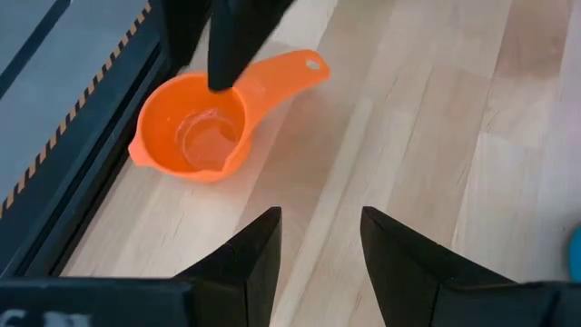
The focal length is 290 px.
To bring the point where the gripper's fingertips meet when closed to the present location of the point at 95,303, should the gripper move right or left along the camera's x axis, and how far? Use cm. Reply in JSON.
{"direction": "left", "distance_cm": 3.5}

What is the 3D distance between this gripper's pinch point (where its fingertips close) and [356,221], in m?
0.104

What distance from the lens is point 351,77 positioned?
238mm

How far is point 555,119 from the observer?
0.222 metres

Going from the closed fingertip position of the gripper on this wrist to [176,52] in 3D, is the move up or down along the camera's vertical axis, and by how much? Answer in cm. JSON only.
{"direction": "up", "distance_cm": 7.2}

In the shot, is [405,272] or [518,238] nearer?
[405,272]

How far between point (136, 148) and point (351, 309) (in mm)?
172

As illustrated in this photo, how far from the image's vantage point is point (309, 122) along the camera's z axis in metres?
0.228

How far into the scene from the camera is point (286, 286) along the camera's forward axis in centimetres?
19.5

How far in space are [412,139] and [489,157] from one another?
5.7 centimetres

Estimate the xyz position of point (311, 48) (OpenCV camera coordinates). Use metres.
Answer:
(0.016, -0.100, 0.247)

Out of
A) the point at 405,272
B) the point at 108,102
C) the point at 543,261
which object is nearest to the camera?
the point at 405,272

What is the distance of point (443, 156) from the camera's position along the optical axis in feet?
0.711

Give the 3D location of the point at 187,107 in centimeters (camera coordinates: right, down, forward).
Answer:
(-7.7, -4.3, 21.3)

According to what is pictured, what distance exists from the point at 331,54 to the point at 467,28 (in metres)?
0.119

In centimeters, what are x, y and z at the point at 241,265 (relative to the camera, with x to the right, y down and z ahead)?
(-1.1, 2.1, 6.4)

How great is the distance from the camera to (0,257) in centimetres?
18.8

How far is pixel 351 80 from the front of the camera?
0.237m

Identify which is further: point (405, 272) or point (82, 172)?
point (82, 172)

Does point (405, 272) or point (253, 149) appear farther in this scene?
point (253, 149)

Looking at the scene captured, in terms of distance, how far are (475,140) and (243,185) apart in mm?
177

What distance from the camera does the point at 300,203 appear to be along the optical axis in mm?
211

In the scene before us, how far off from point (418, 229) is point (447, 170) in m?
0.050

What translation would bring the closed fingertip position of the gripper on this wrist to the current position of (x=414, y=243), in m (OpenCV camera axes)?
(0.021, 0.001, -0.035)

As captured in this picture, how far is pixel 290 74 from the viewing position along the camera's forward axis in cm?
20.0

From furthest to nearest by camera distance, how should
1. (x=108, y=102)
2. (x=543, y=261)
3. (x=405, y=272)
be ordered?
1. (x=108, y=102)
2. (x=543, y=261)
3. (x=405, y=272)

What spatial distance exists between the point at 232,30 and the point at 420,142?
0.166m
